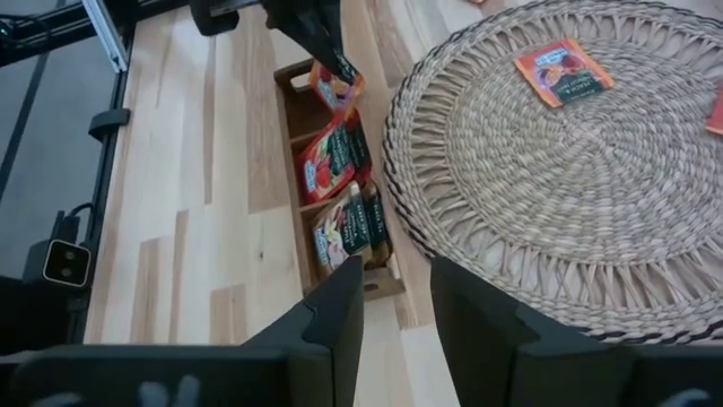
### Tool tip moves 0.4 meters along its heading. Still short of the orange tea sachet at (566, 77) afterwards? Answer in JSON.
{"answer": false}

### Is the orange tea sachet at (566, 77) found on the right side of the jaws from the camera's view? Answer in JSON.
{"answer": true}

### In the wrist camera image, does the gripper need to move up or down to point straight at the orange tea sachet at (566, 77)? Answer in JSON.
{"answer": "up"}

